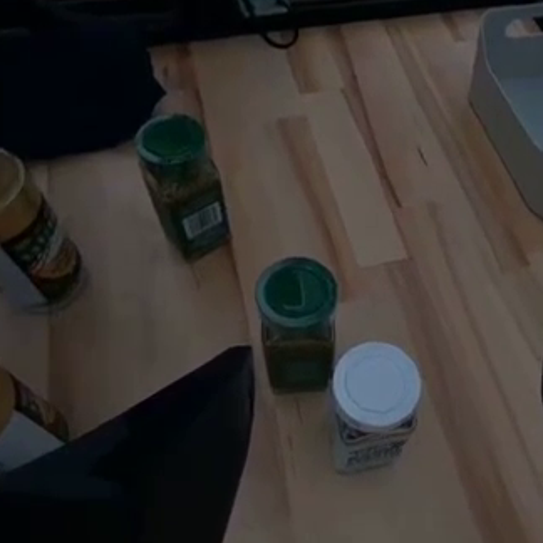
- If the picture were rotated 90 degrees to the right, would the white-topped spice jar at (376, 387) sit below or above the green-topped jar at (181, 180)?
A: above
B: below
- B
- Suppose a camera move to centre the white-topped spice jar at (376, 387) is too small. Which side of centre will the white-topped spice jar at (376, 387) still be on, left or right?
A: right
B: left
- A
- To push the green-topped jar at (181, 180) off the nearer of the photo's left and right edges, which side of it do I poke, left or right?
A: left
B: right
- B
